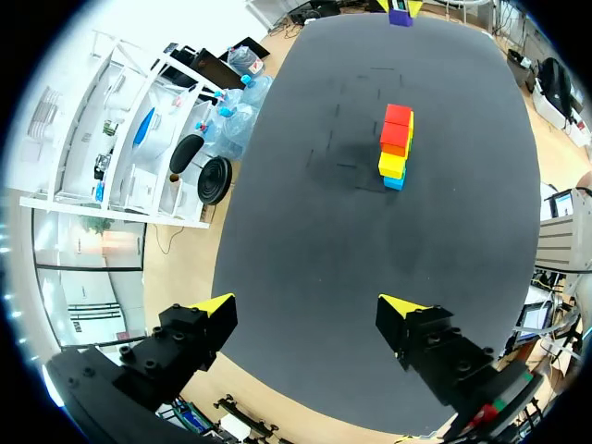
The z-distance from the camera to the point at (212, 223) is 156.1 cm.
From the lens, the point at (145, 208) is about 101.9 cm away.
The real-world distance between the point at (176, 97) and the point at (212, 223) is approximately 121.2 cm.
As the crow flies, the point at (183, 314) to the point at (145, 208) is 143.3 cm.
Of the point at (183, 314) and the point at (336, 228), the lower depth value goes to the point at (183, 314).
